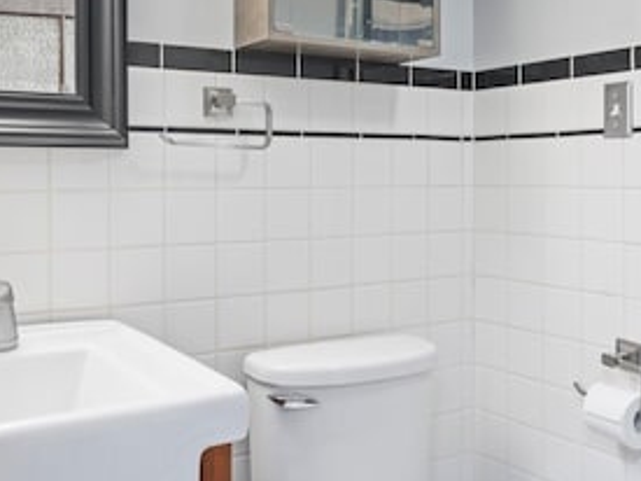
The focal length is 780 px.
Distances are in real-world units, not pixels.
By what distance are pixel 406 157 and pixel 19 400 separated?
1106mm

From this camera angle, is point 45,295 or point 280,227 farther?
point 280,227

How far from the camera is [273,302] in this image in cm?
184

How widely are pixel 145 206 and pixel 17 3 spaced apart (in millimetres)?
470

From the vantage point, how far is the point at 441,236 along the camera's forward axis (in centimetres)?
209

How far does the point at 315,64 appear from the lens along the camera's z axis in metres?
1.85

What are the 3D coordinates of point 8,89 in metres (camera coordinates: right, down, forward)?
(-0.59, -0.28, 1.45)

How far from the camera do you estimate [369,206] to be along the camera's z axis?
1962 mm

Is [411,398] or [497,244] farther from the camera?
[497,244]

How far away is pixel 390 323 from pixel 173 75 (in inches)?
32.7

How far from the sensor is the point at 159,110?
1.64 meters

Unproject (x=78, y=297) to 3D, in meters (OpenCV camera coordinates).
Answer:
(-0.49, 0.11, 1.58)

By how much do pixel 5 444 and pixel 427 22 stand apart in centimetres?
133

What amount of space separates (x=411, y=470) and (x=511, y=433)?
414mm

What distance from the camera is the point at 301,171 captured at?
1853 mm

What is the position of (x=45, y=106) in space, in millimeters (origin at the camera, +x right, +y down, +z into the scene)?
(-525, -258, 1475)

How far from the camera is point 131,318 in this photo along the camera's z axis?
1.65 m

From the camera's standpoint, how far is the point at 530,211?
1961 mm

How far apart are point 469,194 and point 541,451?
68cm

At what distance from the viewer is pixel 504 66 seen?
2.01 m

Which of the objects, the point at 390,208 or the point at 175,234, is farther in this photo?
the point at 390,208
